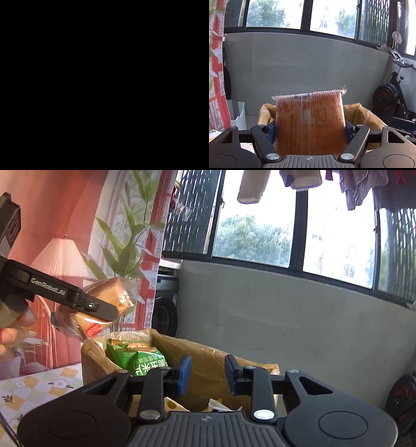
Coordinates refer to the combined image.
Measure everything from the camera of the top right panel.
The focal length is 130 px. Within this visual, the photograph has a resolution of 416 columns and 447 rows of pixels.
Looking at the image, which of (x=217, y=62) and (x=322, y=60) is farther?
(x=322, y=60)

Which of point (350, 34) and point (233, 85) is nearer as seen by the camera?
point (233, 85)

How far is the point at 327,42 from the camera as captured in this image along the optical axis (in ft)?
4.630

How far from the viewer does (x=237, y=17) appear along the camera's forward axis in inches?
46.03

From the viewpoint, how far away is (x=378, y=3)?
5.388 feet

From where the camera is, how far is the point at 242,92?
4.255 feet

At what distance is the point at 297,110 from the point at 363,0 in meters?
2.091

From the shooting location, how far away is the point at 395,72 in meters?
1.379

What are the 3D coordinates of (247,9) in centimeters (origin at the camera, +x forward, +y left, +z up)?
(114.3, 75.0, 88.4)

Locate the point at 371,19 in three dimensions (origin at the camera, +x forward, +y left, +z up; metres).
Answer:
(1.693, -0.951, 1.055)

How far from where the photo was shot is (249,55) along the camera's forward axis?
1208 millimetres

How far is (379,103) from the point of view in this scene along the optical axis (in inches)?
62.98

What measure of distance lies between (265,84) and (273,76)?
0.124 meters

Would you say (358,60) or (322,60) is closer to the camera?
(322,60)

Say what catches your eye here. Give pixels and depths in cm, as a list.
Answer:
- orange snack packet [310,123]: 11.6 cm
- exercise bike [402,97]: 125.4 cm
- grey low wall [304,59]: 139.9 cm

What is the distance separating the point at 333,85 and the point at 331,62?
31.0cm

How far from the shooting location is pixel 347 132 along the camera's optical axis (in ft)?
0.357

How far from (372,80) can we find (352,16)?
3.213 ft
